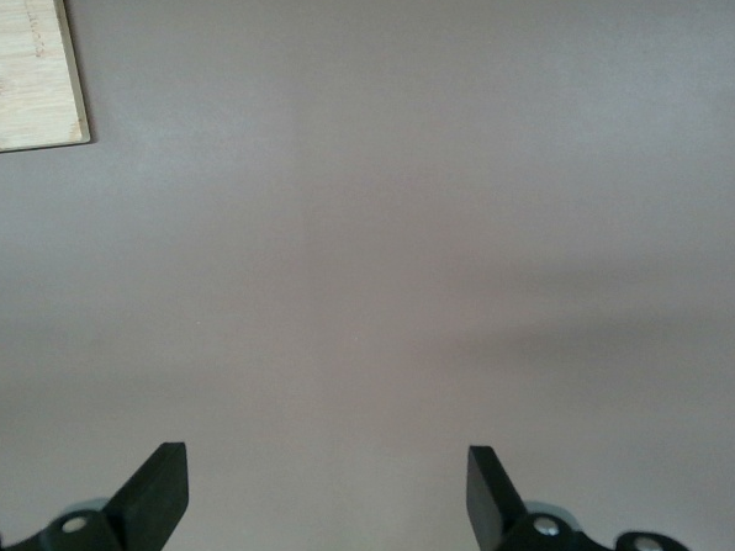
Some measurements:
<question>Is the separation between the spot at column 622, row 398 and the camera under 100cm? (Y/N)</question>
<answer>Y</answer>
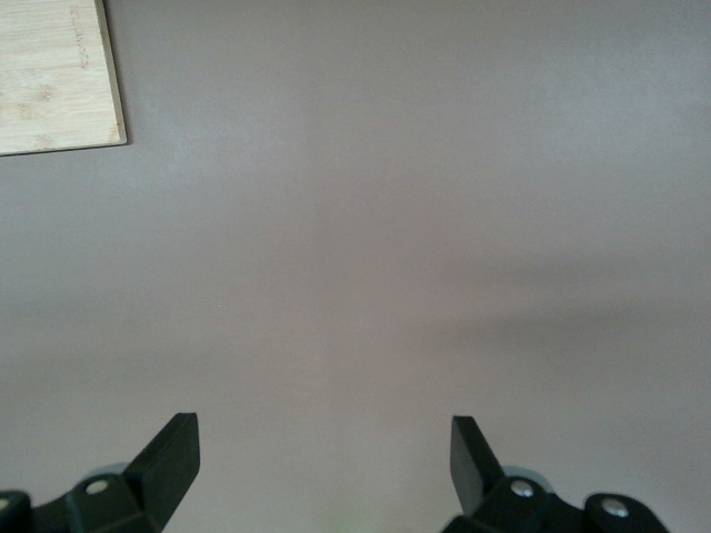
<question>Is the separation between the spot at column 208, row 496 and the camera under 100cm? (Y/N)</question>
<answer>Y</answer>
